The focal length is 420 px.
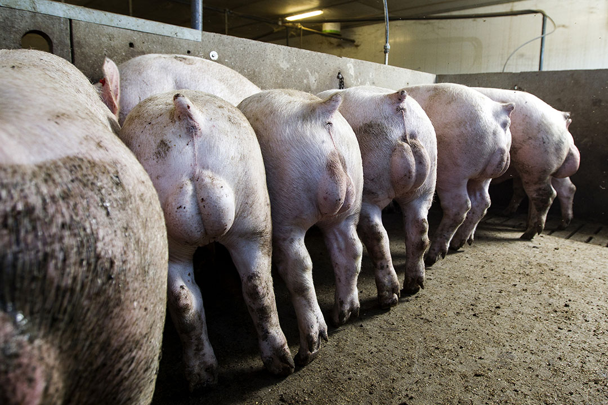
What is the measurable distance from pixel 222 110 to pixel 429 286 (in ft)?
6.48

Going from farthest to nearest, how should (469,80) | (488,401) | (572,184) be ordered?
(469,80) > (572,184) > (488,401)

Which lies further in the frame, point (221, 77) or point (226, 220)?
point (221, 77)

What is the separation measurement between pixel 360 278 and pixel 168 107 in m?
1.89

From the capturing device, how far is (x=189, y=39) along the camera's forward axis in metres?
3.15

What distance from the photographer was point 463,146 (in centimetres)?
300

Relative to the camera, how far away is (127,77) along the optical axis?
2.46 meters

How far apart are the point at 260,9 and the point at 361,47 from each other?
265 centimetres

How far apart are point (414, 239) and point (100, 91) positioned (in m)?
1.97

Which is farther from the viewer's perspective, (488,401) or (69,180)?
(488,401)

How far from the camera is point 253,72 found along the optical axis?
359 cm

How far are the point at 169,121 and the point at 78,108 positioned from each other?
0.55 metres

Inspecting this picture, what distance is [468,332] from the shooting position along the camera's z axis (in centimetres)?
231

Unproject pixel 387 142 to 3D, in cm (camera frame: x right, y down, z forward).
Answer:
(47, -34, 240)

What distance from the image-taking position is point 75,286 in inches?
27.8

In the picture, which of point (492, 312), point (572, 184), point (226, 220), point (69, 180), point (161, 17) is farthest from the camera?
point (161, 17)

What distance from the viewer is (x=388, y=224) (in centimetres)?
464

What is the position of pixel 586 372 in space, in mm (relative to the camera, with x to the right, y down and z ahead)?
(1322, 796, 1976)

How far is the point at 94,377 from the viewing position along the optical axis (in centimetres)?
79

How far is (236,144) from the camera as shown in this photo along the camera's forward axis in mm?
1578

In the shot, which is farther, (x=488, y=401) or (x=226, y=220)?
(x=488, y=401)

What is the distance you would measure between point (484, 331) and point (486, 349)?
19cm

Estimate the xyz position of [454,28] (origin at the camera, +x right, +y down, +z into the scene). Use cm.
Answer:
(331, -385, 934)
